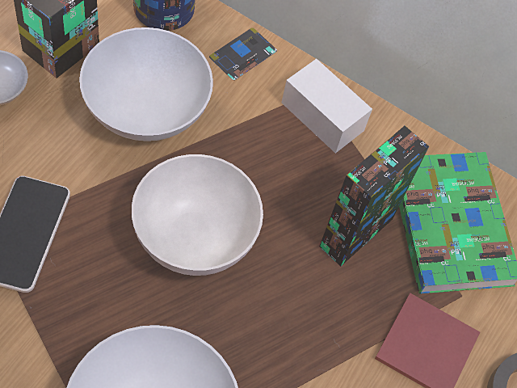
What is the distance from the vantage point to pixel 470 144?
5.369ft

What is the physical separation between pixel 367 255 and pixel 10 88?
20.59 inches

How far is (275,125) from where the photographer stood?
1.282m

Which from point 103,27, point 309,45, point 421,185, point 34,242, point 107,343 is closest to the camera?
point 107,343

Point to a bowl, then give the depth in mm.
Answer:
(196, 214), 1197 mm

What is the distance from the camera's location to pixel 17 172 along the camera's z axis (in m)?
1.206

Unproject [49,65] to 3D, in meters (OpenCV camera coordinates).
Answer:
(-0.281, -0.174, 1.268)

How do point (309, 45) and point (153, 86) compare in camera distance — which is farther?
point (309, 45)

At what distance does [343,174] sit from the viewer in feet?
4.121

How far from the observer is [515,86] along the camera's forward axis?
4.831 ft

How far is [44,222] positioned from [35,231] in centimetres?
1.5

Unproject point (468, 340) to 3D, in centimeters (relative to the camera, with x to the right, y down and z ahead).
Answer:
(25.6, 17.9, 114.8)

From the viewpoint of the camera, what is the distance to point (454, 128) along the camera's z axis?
163.2 centimetres

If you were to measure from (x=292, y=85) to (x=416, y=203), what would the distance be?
0.227 meters

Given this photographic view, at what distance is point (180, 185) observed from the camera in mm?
1192

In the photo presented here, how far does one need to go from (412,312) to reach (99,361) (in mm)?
384

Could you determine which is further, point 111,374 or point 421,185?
point 421,185

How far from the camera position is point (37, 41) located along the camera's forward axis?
124.3 centimetres
